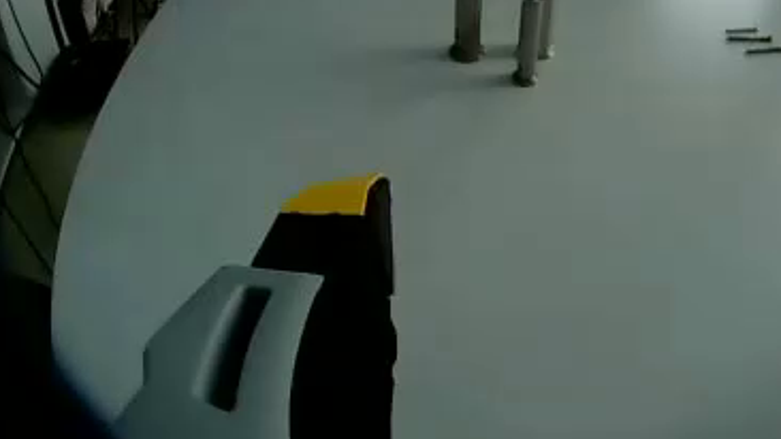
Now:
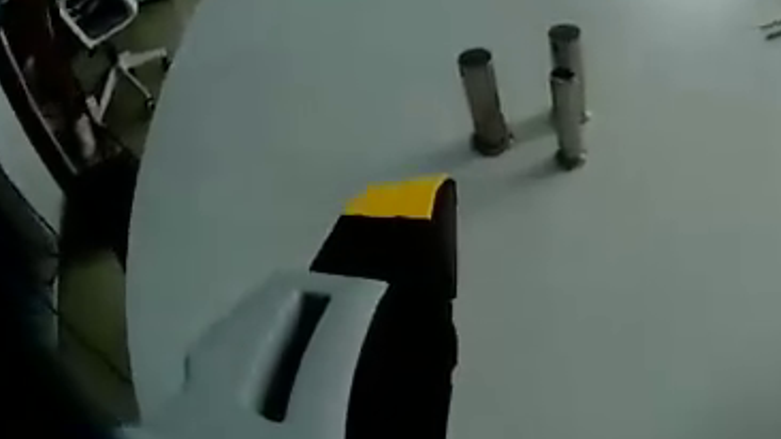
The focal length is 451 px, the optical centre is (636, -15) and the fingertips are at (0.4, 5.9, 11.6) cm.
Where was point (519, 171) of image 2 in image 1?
[480, 76]
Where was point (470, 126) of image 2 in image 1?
[451, 38]
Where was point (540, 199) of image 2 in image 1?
[492, 104]
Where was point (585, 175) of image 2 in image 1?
[535, 95]
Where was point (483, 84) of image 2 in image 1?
[471, 2]
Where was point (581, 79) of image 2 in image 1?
[552, 18]
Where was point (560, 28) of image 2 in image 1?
out of view
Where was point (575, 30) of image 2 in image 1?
out of view
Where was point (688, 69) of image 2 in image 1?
[650, 46]
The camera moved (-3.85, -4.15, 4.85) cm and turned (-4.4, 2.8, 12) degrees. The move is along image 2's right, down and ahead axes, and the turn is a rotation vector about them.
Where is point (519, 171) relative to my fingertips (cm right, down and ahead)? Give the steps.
In image 1: (480, 76)
Lens distortion: noticeable, but triangulation still works here
With the camera's turn undone = (480, 76) rotated by (4.4, -2.8, -12) degrees = (477, 75)
Shift in y = 75 - 171 = -96 px
Pixels from centre = 75 - (-15) = 90 px
Depth = (focal length * move down - pixels from centre * move ahead) / shift = (451 * (-4.15) - 90 * 4.85) / (-96) = (-1871.65 - 436.5) / (-96) = -2308.15 / (-96) = 24.0 cm
Right of the camera ≈ -6.8 cm
Down from the camera ≈ 10.9 cm
From the fingertips = (right, down, depth) - fingertips = (-6.8, 10.9, 24.0) - (0.4, 5.9, 11.6) = (-7.2, 5.0, 12.4) cm
Between the fingers? no
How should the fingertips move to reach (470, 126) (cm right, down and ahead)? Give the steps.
In image 1: (451, 38)
Lens distortion: noticeable, but triangulation still works here
With the camera's turn undone = (451, 38) rotated by (4.4, -2.8, -12) degrees = (438, 44)
Shift in y = 44 - 126 = -82 px
Pixels from centre = 44 - (-15) = 59 px
Depth = (focal length * move down - pixels from centre * move ahead) / shift = (451 * (-4.15) - 59 * 4.85) / (-82) = (-1871.65 - 286.15) / (-82) = -2157.8 / (-82) = 26.3 cm
Right of the camera ≈ -10.6 cm
Down from the camera ≈ 9.0 cm
From the fingertips = (right, down, depth) - fingertips = (-10.6, 9.0, 26.3) - (0.4, 5.9, 11.6) = (-11.0, 3.1, 14.7) cm
Between the fingers? no
